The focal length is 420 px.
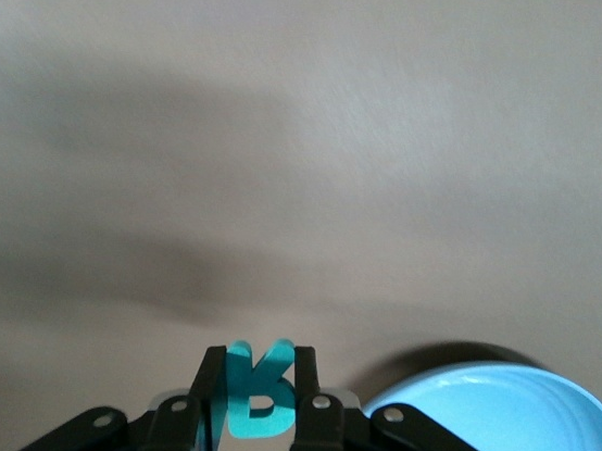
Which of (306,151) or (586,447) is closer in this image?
(306,151)

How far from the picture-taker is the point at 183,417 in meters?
0.111

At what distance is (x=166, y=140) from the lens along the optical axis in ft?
0.689

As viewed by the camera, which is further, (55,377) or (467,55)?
(55,377)

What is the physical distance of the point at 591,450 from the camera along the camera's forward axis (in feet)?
0.892

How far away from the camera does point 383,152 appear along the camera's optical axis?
0.223m

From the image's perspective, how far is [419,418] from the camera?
11.0 centimetres

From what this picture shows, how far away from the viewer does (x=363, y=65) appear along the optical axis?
210 millimetres

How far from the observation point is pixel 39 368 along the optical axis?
0.766 feet

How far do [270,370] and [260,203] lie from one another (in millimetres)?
102

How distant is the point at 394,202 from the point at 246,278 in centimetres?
9.2

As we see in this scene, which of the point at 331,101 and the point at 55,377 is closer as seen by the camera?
the point at 331,101

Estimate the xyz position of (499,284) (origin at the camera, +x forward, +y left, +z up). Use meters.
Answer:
(0.249, -0.116, -0.034)

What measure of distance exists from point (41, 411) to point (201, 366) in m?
0.162

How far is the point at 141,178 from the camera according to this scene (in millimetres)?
213

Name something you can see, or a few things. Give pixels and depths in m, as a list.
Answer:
- blue plate (503, 421): 0.267 m

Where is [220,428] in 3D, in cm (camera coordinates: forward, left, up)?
(13.8, 2.7, -6.7)
